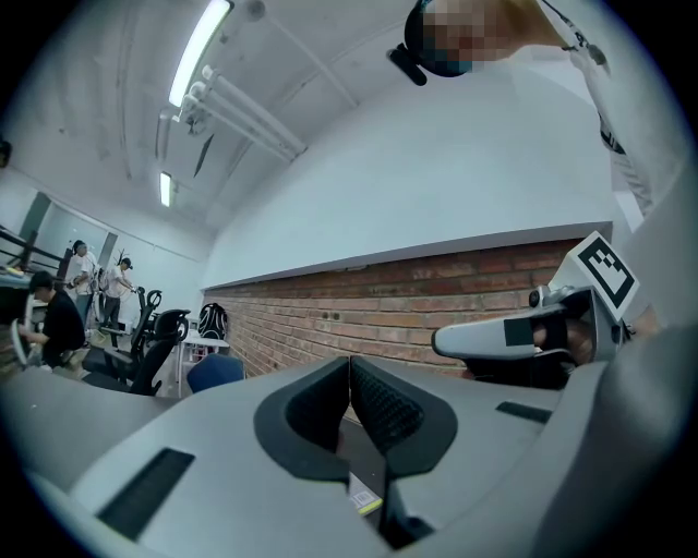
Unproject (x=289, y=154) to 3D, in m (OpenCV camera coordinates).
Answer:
(-0.645, -1.354, 1.526)

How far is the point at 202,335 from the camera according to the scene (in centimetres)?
148.7

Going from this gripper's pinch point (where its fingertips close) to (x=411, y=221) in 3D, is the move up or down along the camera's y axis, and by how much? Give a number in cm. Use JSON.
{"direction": "up", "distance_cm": 24.8}

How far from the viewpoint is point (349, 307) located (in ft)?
2.489

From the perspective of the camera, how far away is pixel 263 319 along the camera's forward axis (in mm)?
1196

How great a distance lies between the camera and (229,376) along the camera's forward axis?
880 mm

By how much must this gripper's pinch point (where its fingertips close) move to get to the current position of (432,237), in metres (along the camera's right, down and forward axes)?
(0.263, -0.180, 0.379)

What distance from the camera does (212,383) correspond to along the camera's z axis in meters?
0.814

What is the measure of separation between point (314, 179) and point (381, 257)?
870mm

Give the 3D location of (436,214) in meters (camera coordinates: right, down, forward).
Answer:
(0.300, -0.210, 0.499)

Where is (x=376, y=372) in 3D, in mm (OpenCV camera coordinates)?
(17, 55, 86)

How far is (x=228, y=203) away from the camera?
2.751 metres

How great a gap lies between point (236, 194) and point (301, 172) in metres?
2.160

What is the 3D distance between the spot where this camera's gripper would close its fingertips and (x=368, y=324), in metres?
0.593

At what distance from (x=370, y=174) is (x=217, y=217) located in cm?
411.8

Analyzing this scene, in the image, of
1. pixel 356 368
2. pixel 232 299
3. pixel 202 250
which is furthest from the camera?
pixel 202 250

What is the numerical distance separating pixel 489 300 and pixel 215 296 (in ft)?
11.457

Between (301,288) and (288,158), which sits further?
(288,158)

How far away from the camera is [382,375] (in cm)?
8.2

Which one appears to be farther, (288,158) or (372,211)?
(288,158)

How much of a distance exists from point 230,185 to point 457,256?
11.233 ft

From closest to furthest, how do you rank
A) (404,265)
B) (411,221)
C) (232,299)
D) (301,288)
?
1. (411,221)
2. (404,265)
3. (301,288)
4. (232,299)

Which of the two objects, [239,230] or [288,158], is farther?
[239,230]

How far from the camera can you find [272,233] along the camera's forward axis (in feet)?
4.016

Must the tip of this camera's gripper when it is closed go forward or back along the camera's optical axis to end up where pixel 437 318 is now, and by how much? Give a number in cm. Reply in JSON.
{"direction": "forward", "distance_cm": 41.9}

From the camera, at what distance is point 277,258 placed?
1038mm

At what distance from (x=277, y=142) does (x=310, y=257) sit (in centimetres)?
154.4
